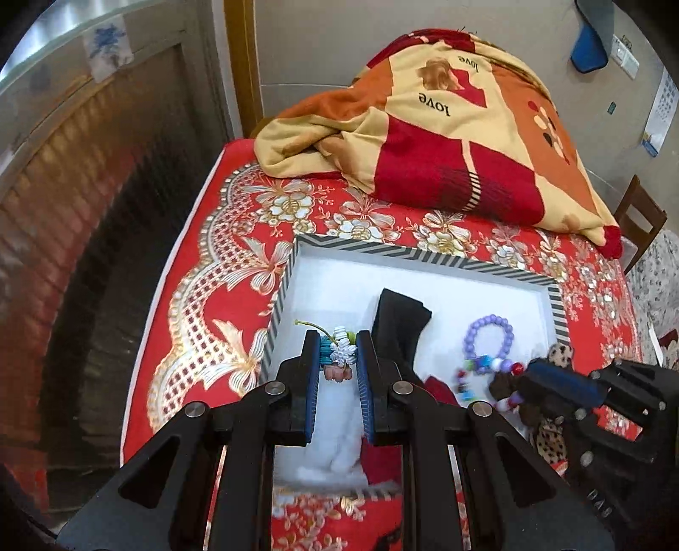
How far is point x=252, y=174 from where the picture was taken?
That's 34.0 cm.
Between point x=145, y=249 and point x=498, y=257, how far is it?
52.6 cm or so.
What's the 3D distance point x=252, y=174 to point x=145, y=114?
I'd say 21.1 cm.
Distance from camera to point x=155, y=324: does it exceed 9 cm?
Yes.
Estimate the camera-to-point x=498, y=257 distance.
Roughly 30.2 cm from the viewpoint.
